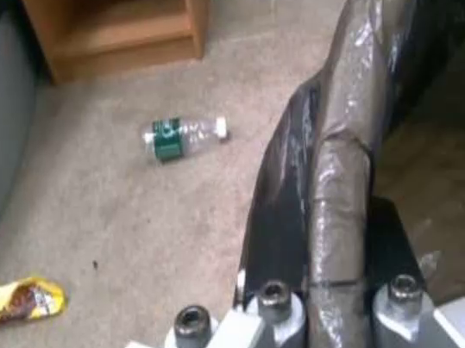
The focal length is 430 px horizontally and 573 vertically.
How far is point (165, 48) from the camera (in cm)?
109.5
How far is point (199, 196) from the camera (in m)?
0.811
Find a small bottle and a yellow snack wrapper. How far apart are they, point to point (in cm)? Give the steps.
Small bottle: pixel (172, 139), depth ≈ 84.8 cm
Yellow snack wrapper: pixel (34, 296), depth ≈ 68.4 cm
Offset across the image ≈ 27.2 cm
Depth offset = 84.8 - 68.4 = 16.4 cm
Total distance = √(offset across the image² + depth offset²) = √(27.2² + 16.4²) = 31.8 cm
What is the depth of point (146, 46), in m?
1.089
